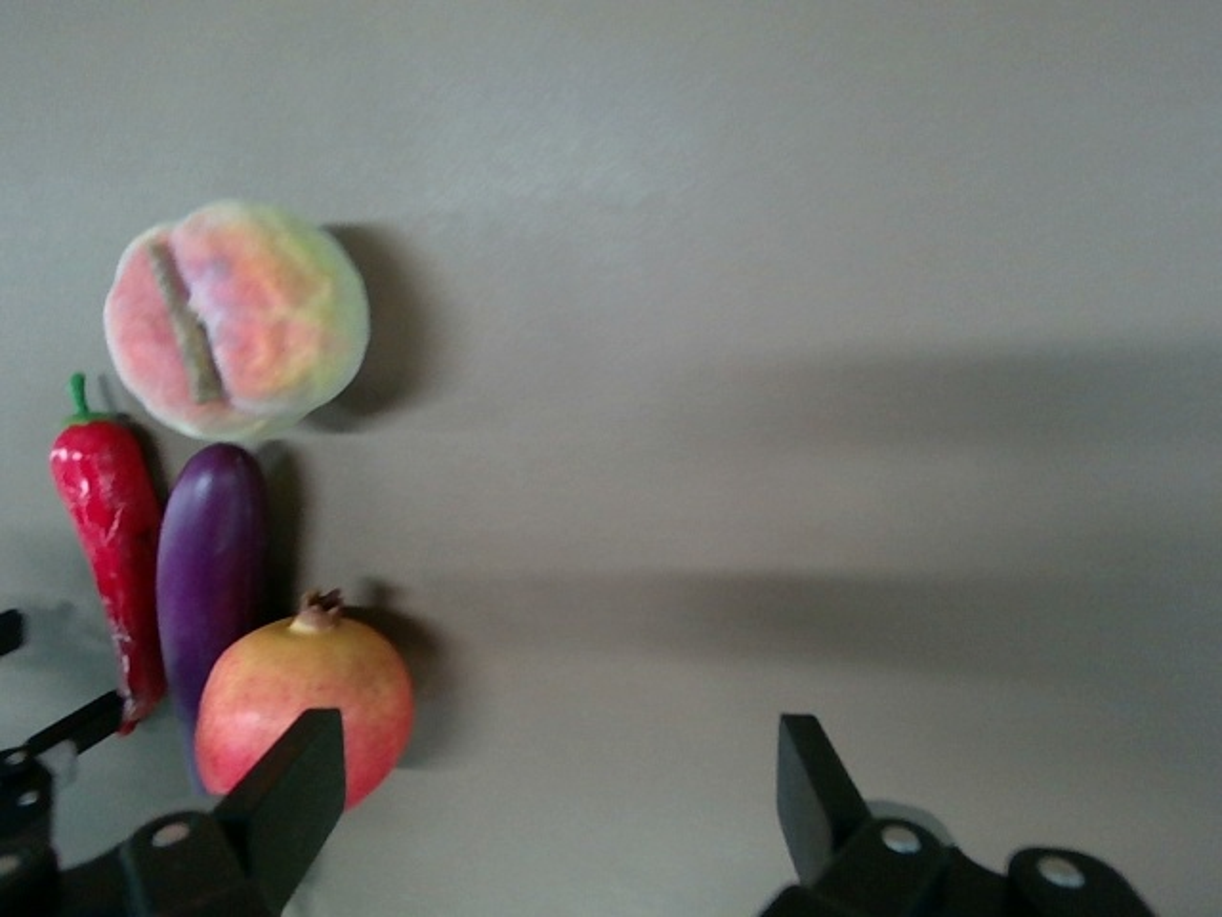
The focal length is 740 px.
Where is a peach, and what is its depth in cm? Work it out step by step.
Pixel: (235, 316)
Edge pixels: (118, 369), (356, 272)
Size in the image = √((356 − 118)² + (369 − 272)²) = 257 px
True size ≈ 7.9 cm
Distance = focal length × true size / size in the image = 740 × 7.9 / 257 = 22.7 cm
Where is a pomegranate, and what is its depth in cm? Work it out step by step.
Pixel: (319, 658)
Edge pixels: (207, 683), (414, 707)
Size in the image = √((414 − 207)² + (707 − 683)²) = 208 px
True size ≈ 7.3 cm
Distance = focal length × true size / size in the image = 740 × 7.3 / 208 = 26.0 cm
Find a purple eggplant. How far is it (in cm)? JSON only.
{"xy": [214, 526], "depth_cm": 27.4}
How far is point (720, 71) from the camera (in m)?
0.232
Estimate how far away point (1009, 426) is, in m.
0.237
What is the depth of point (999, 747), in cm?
26.3
